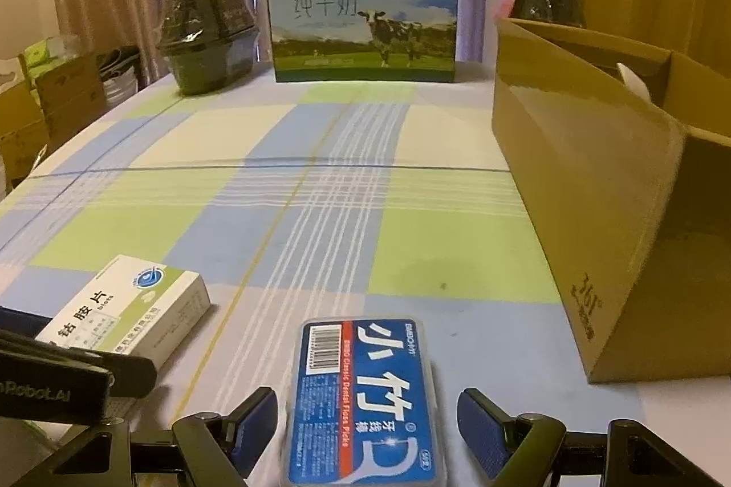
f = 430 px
Width of the blue label seen at (360, 418) please.
A: 23 mm
B: 40 mm
C: 7 mm
D: 13 mm
B
Say how far the brown cardboard box seen at (683, 238) is from the blue label seen at (360, 418).
A: 267 mm
B: 131 mm
C: 64 mm
B
